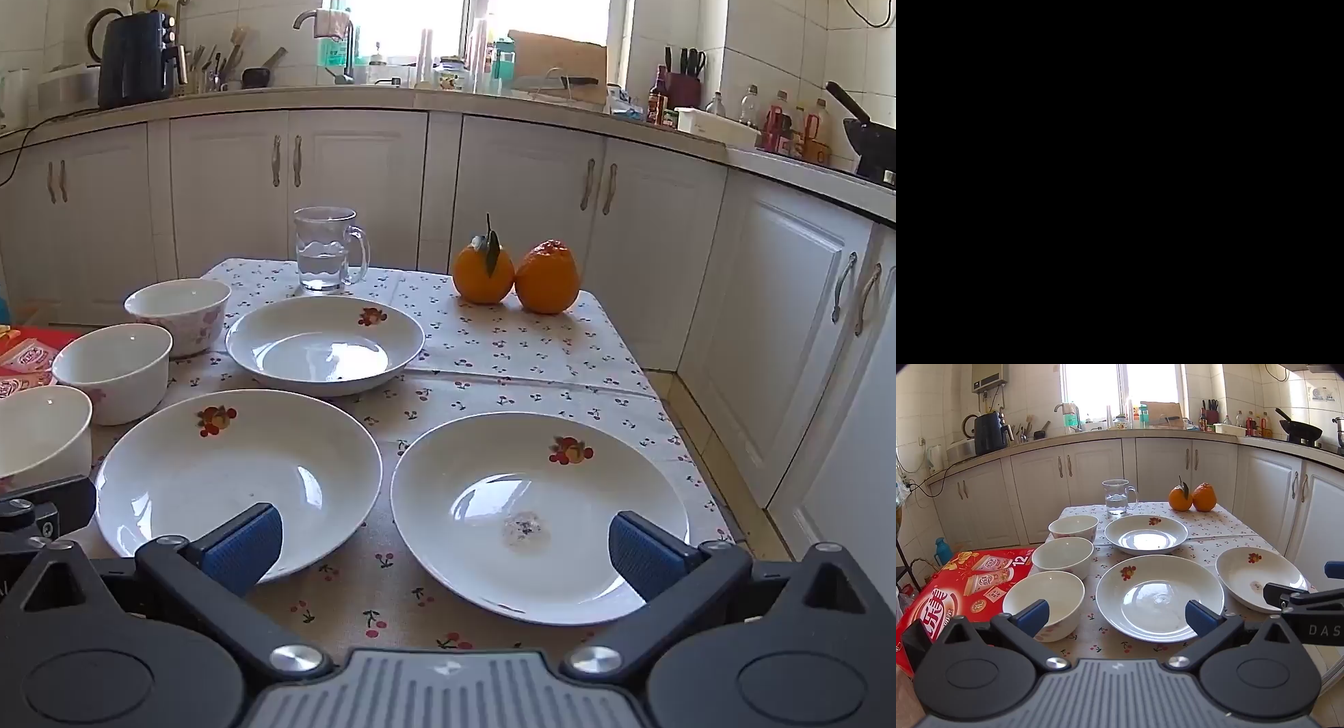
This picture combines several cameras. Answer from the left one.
Which has the lower depth value, the spot at pixel (70,297) or the spot at pixel (328,122)? Answer: The spot at pixel (328,122), I think.
Which is closer: the spot at pixel (79,223), the spot at pixel (874,485)? Answer: Looks like the spot at pixel (874,485).
Based on this photo, what's the distance between the spot at pixel (79,223) and the spot at pixel (328,122)? Answer: That's roughly 3.0 feet.
How far from the spot at pixel (145,609) is the spot at pixel (70,297)? Answer: 6.2 feet or so.
